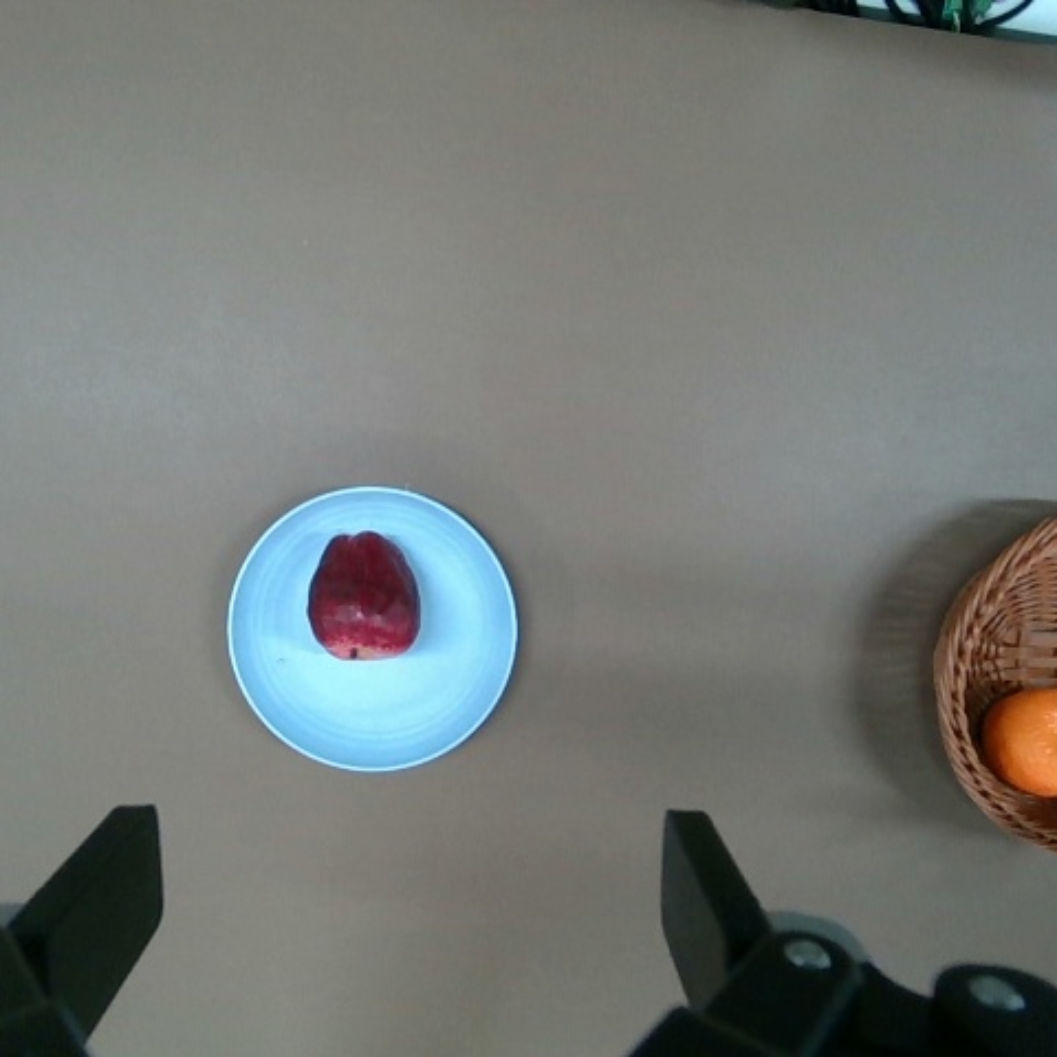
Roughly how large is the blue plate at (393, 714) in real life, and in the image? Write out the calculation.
True size ≈ 19.9 cm
Edges: (230, 628), (516, 628)
Size in the image = 516 − 230 = 286 px
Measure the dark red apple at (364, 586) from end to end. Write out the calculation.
True size ≈ 8.3 cm
Edges: (364, 531), (364, 659)
Size in the image = 659 − 531 = 128 px
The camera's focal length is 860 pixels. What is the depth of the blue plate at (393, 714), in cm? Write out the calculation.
Distance = focal length × true size ÷ size in the image = 860 × 19.9 ÷ 286 = 59.8 cm
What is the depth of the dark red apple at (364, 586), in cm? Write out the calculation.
Distance = focal length × true size ÷ size in the image = 860 × 8.3 ÷ 128 = 55.8 cm
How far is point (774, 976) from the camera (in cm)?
10.1
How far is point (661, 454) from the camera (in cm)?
60.8
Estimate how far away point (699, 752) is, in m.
0.627
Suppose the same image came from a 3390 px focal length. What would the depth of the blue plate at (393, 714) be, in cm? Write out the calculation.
Distance = focal length × true size ÷ size in the image = 3390 × 19.9 ÷ 286 = 235.9 cm
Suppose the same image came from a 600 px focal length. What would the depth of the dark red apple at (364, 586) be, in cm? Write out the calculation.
Distance = focal length × true size ÷ size in the image = 600 × 8.3 ÷ 128 = 38.9 cm
